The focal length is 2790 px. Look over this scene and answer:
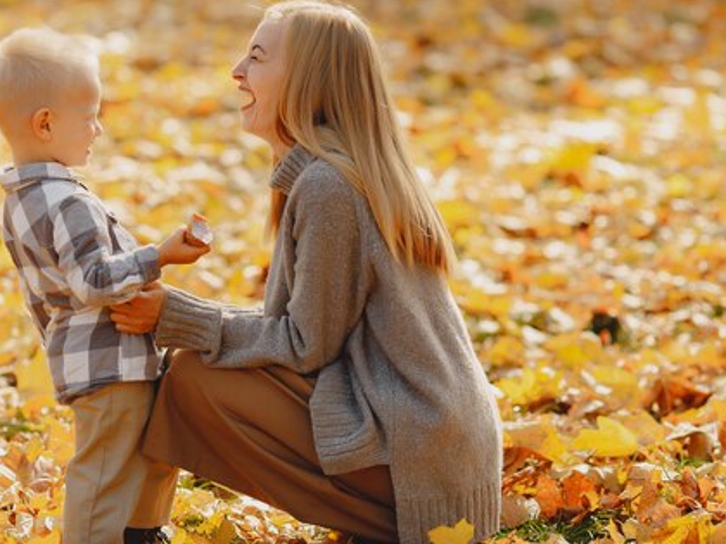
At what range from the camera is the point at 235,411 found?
229 inches

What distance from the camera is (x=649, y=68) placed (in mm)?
16786

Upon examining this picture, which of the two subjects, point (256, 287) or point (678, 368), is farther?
point (256, 287)

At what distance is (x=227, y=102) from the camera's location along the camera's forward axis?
48.3 ft

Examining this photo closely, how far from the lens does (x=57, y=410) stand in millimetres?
7809

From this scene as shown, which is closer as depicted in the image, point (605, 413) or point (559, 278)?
point (605, 413)

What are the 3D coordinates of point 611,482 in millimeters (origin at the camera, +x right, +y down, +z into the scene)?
(596, 507, 6729)

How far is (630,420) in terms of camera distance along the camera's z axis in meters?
7.44

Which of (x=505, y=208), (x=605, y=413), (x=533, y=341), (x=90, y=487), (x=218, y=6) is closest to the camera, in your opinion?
(x=90, y=487)

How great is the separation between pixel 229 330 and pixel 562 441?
1.58 metres

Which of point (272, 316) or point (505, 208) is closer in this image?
point (272, 316)

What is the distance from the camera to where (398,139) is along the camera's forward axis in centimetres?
619

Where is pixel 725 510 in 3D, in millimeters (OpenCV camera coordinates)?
(802, 529, 6209)

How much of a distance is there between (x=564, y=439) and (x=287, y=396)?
1.57 metres

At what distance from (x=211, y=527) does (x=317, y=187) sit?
2.97 ft

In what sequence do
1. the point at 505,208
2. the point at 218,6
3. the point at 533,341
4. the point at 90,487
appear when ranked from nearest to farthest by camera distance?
1. the point at 90,487
2. the point at 533,341
3. the point at 505,208
4. the point at 218,6

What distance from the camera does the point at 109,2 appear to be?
18.4 metres

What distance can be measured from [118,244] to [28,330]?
3.19 m

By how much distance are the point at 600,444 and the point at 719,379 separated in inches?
56.6

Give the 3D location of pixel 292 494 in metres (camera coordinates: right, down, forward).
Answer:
(-0.15, 0.47, 5.94)

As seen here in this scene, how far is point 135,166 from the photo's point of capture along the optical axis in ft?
41.5

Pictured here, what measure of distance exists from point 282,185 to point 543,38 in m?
11.6

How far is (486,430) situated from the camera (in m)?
6.01
